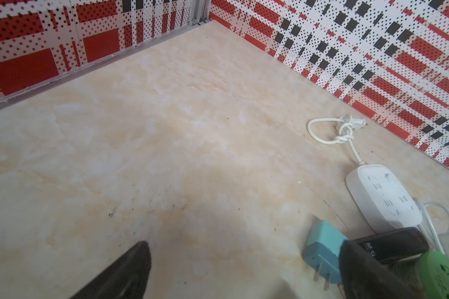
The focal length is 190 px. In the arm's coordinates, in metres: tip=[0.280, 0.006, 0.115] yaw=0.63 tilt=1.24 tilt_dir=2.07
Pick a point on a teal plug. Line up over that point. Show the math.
Teal plug: pixel (321, 251)
Where the gripper would land: (197, 290)
Error right in the image ≈ 0.120 m
Error up in the image ≈ 0.032 m
Image right, in the arm's axes = (cos(yaw), sin(yaw)) = (cos(0.63), sin(0.63)) = (0.808, 0.589)
Image up, in the arm's axes = (-sin(yaw), cos(yaw)) = (-0.589, 0.808)
Move = error right · image right + error up · image up = 0.120 · (0.808, 0.589) + 0.032 · (-0.589, 0.808) = (0.078, 0.097) m
Target = tip + move = (0.280, 0.006) + (0.078, 0.097) = (0.358, 0.103) m
Distance to move = √(0.078² + 0.097²) = 0.124 m
Lined up before moving (within 0.02 m)? 0.124 ≥ 0.02, so no
